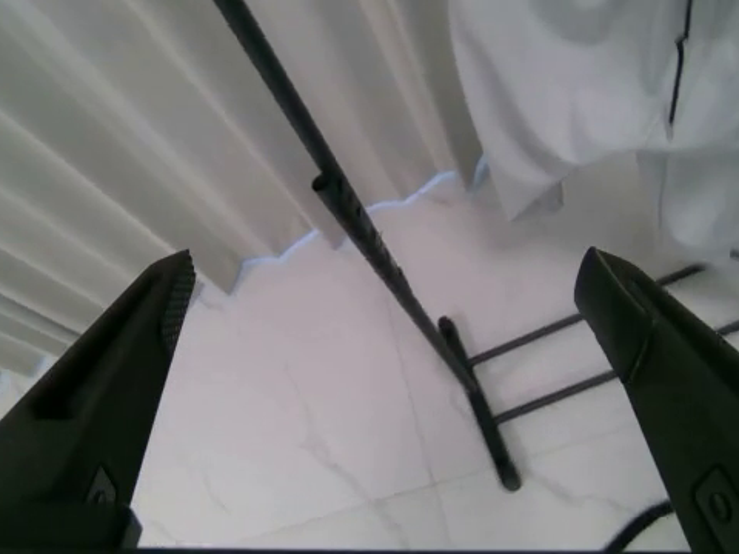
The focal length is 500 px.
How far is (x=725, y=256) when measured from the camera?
0.775m

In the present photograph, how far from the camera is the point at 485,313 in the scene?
48.92 inches

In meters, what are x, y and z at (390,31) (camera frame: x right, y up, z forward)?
(0.045, 0.542, 1.105)

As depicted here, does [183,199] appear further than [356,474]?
Yes

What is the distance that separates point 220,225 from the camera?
4.882 ft

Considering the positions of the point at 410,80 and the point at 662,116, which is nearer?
the point at 662,116

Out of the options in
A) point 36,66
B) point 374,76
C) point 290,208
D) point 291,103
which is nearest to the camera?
point 291,103

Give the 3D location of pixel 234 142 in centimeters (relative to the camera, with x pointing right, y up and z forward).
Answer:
(-34.3, 34.2, 125.6)

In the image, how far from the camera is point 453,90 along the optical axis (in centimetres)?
124.0

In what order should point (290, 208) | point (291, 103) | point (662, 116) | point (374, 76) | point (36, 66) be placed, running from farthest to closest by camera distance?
point (290, 208), point (374, 76), point (36, 66), point (662, 116), point (291, 103)

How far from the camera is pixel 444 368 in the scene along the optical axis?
3.970 ft

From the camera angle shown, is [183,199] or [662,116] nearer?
[662,116]

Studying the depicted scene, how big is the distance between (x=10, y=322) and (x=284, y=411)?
94.7 cm

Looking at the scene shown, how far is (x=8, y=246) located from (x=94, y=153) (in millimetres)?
398

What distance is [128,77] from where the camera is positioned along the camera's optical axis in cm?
105.5

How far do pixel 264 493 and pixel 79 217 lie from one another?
33.83 inches

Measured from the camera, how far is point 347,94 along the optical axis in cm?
121.8

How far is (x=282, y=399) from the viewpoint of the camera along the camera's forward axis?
133.3 cm

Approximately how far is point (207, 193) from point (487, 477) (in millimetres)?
999

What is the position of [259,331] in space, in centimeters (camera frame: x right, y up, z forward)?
(-33.1, -16.6, 149.0)

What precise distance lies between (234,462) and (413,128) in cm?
100.4

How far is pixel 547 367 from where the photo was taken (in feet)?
3.671

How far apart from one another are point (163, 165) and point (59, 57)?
1.109ft
